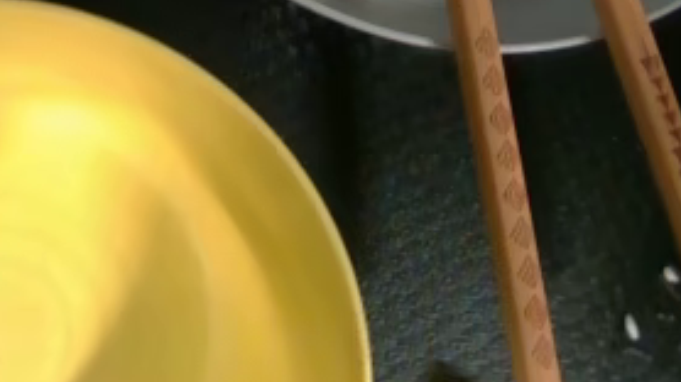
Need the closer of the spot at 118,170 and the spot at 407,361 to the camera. The spot at 118,170.
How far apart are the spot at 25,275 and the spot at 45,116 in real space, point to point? About 3.2 cm.
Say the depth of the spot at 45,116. About 14.7 cm.
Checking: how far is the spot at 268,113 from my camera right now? About 17.1 cm.
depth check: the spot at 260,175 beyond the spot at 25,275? Nope.
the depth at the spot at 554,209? About 19.5 cm.
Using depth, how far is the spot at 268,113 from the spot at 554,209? About 7.1 cm.
